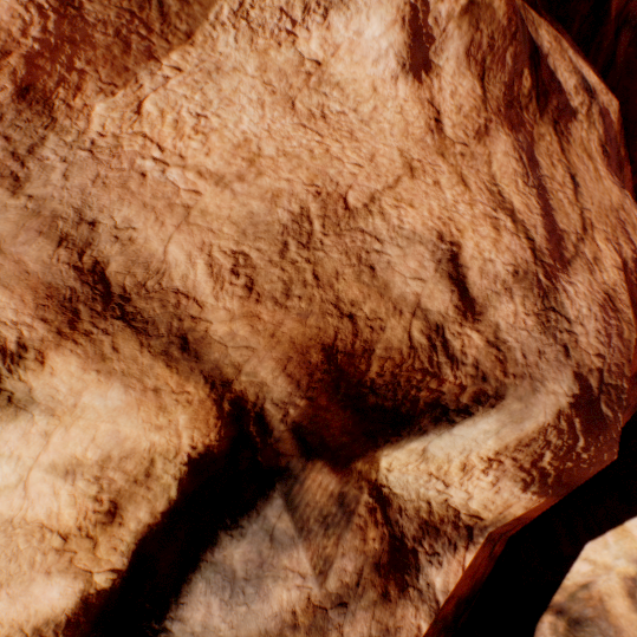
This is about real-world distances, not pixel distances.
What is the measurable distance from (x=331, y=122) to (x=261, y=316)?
1.47m

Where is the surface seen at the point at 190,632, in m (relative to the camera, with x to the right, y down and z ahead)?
(-0.63, 1.58, 1.94)

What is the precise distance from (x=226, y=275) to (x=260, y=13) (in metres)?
1.90

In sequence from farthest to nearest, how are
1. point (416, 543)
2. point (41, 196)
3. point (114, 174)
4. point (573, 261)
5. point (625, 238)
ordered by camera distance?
point (625, 238) → point (573, 261) → point (416, 543) → point (114, 174) → point (41, 196)

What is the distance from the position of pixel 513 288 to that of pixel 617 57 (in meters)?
5.53

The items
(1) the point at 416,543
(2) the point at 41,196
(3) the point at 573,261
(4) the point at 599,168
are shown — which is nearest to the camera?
(2) the point at 41,196

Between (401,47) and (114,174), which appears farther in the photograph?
(401,47)

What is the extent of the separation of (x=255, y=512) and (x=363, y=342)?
1096 mm

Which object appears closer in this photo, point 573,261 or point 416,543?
point 416,543

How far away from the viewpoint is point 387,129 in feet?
8.28

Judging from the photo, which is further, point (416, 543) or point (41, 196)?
point (416, 543)

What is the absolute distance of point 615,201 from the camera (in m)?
3.24

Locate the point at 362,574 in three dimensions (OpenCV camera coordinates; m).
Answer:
(0.26, 1.52, 2.23)

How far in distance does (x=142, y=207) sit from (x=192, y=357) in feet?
2.42

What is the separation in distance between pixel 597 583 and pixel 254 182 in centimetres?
410

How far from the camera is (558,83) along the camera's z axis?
3466mm

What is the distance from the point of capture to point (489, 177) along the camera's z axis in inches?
104

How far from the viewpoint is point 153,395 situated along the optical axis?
1884mm

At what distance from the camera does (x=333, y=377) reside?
1.92 m

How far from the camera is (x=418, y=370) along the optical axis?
6.33 feet

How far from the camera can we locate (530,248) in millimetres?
2385

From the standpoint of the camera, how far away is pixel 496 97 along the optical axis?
9.52 ft

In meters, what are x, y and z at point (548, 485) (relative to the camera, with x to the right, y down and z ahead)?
(1.42, 1.02, 2.23)
